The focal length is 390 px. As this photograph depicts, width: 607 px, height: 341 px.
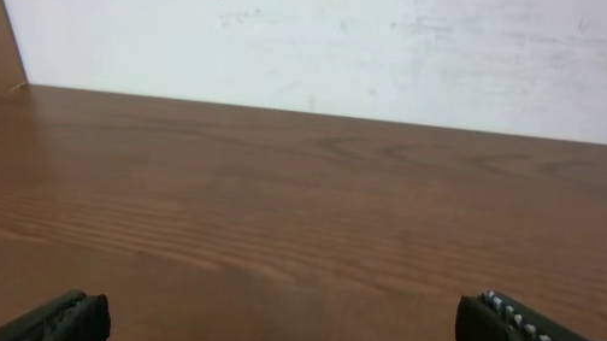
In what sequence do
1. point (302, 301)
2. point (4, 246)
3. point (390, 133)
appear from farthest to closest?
point (390, 133) → point (4, 246) → point (302, 301)

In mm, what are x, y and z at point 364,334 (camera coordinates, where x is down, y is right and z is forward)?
(118, 43, 281)

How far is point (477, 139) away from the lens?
0.583 meters

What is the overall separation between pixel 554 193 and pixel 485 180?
0.251 feet

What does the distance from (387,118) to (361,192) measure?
21.0 centimetres

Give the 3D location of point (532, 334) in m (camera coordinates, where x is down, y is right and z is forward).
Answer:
(0.031, 0.044, 0.076)

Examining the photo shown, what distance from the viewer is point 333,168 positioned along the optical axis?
481 mm

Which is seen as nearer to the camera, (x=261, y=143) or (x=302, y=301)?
(x=302, y=301)

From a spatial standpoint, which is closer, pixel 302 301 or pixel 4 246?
pixel 302 301

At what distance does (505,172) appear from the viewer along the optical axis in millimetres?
500

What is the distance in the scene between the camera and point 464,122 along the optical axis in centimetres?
60.1

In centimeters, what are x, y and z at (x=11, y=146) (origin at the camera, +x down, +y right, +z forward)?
(-3.0, -36.8, 47.2)

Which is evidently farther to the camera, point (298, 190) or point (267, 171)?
point (267, 171)

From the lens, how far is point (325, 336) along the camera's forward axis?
277 millimetres

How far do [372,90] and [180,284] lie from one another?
0.408m

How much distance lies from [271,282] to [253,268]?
0.071 ft

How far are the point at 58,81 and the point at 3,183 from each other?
0.306 meters

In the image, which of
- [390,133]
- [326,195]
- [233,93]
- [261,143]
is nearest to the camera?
[326,195]

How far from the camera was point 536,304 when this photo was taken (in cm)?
31.8

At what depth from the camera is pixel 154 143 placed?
50.1 centimetres

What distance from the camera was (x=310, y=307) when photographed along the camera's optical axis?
298 mm

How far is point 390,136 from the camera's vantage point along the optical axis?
0.567 m

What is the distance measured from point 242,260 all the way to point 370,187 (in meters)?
0.182
